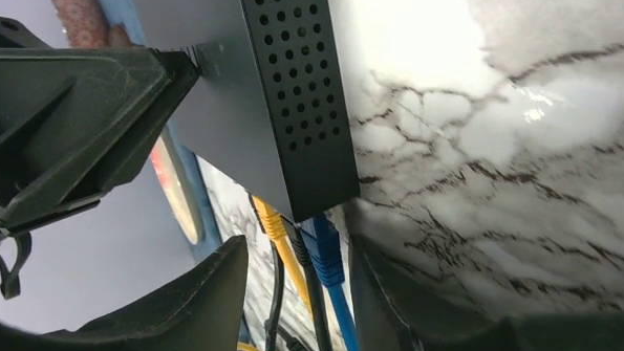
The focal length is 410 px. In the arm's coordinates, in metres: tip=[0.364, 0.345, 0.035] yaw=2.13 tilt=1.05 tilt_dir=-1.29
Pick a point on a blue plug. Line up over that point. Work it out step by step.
Blue plug: at (327, 250)
Spot straight below the gripper: (304, 241)
Error right in the image ~ 0.010 m
Error up in the image ~ 0.003 m
Image right, in the arm's axes = (cos(yaw), sin(yaw)) = (cos(2.13), sin(2.13)) = (-0.531, 0.848)
Image up, in the arm's axes = (-sin(yaw), cos(yaw)) = (-0.848, -0.531)
Move = error right * image right + error up * image up = 0.010 * (-0.531, 0.848) + 0.003 * (-0.848, -0.531) = (-0.008, 0.007) m
Goal = tip + move = (0.364, 0.345) + (-0.008, 0.007) = (0.356, 0.352) m
Length of the move = sqrt((-0.008)**2 + 0.007**2) = 0.011 m
Already lined up (within 0.02 m)? 0.011 < 0.02, so yes
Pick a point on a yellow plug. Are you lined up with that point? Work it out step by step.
Yellow plug: at (270, 221)
Spot straight below the gripper: (304, 241)
Error right in the image ~ -0.033 m
Error up in the image ~ -0.016 m (as if seen from straight overhead; perspective puts the point's pixel above the landing spot)
Image right, in the arm's axes = (cos(yaw), sin(yaw)) = (cos(2.13), sin(2.13)) = (-0.531, 0.848)
Image up, in the arm's axes = (-sin(yaw), cos(yaw)) = (-0.848, -0.531)
Move = error right * image right + error up * image up = -0.033 * (-0.531, 0.848) + (-0.016) * (-0.848, -0.531) = (0.031, -0.019) m
Goal = tip + move = (0.364, 0.345) + (0.031, -0.019) = (0.395, 0.326) m
Length of the move = sqrt(0.031**2 + (-0.019)**2) = 0.036 m
Lined up (within 0.02 m)? 0.036 >= 0.02, so no
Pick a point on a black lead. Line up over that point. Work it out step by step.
Black lead: at (318, 307)
Spot straight below the gripper: (304, 241)
Error right in the image ~ 0.001 m
Error up in the image ~ -0.040 m
Image right, in the arm's axes = (cos(yaw), sin(yaw)) = (cos(2.13), sin(2.13)) = (-0.531, 0.848)
Image up, in the arm's axes = (-sin(yaw), cos(yaw)) = (-0.848, -0.531)
Move = error right * image right + error up * image up = 0.001 * (-0.531, 0.848) + (-0.040) * (-0.848, -0.531) = (0.033, 0.022) m
Goal = tip + move = (0.364, 0.345) + (0.033, 0.022) = (0.397, 0.367) m
Length of the move = sqrt(0.033**2 + 0.022**2) = 0.040 m
Already lined up (within 0.02 m)? 0.040 >= 0.02, so no
